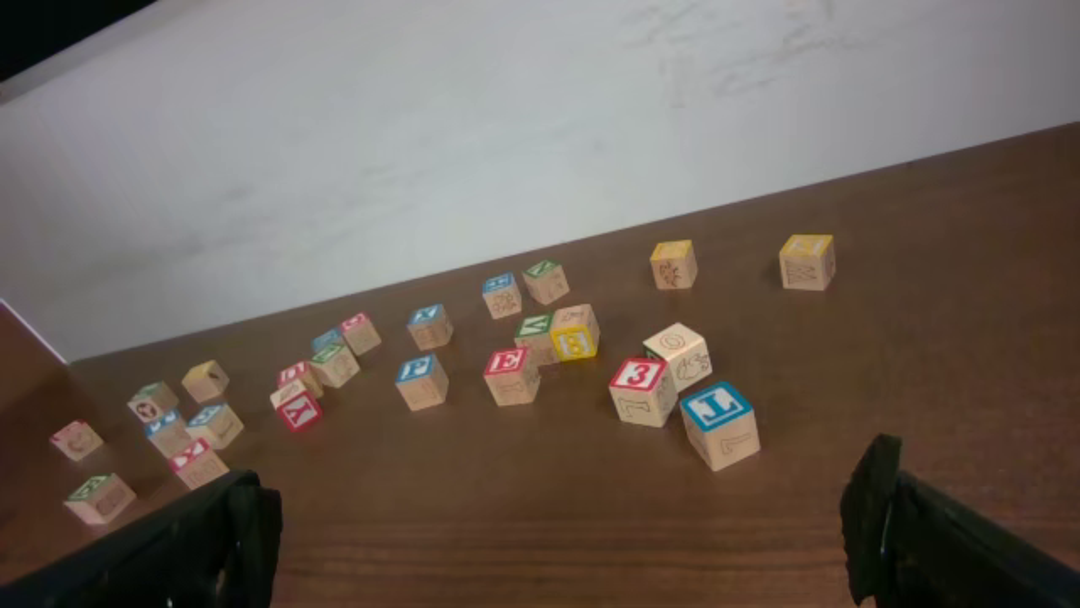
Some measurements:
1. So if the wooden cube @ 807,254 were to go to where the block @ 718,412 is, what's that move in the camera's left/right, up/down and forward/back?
10.2 cm to the left, then 9.6 cm down, then 10.6 cm back
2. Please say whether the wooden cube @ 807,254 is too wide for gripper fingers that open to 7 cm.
no
